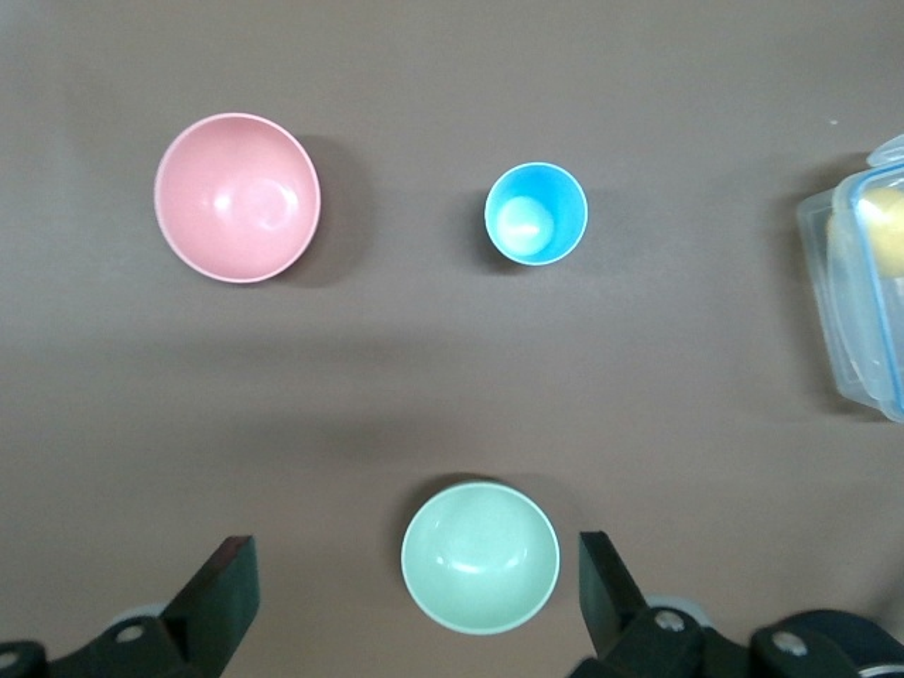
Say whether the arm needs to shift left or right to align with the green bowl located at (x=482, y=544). Right, no doubt.
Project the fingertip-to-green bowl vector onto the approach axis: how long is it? 32.8 centimeters in the pointing direction.
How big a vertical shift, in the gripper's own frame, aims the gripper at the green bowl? About 16.9 centimeters down.
